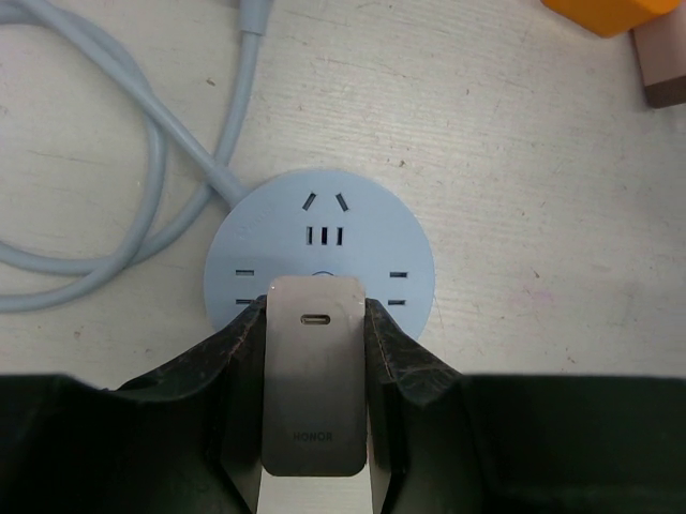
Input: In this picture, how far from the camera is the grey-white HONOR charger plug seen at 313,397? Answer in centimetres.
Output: I'd say 11 cm.
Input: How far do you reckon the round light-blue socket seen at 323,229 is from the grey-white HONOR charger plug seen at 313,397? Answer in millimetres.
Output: Looks like 81 mm.
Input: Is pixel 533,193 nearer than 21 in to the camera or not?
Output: yes
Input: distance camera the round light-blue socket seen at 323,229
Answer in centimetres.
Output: The round light-blue socket seen at 323,229 sits about 18 cm away.
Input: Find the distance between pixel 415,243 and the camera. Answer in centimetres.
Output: The camera is 18 cm from pixel 415,243.
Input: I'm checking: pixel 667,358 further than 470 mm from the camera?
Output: no
